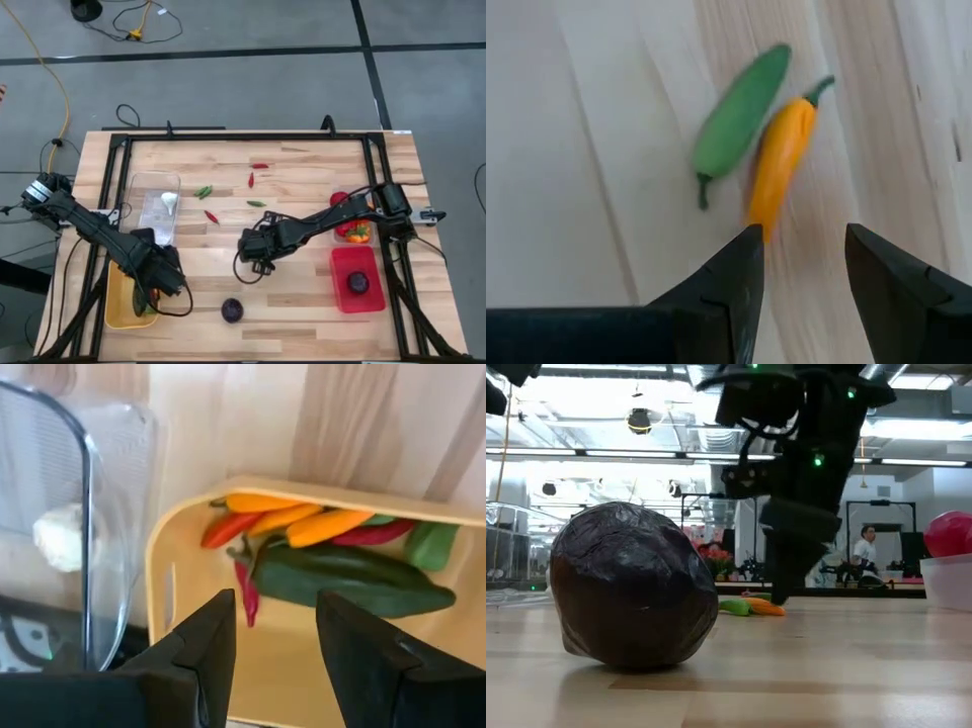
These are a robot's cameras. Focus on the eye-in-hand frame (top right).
Input: Does the ray from the fingers go within 20 mm of the green chilli at 742,111?
Output: no
Input: how far till the fingertips are even with the orange chilli at 780,166
Output: approximately 9 mm
Input: How far in front of the end effector tip, along its axis, is the green chilli at 742,111?
Output: approximately 14 mm
Input: My fingers vs the orange chilli at 780,166: how far apart, left to right?
Output: 8 mm to the left
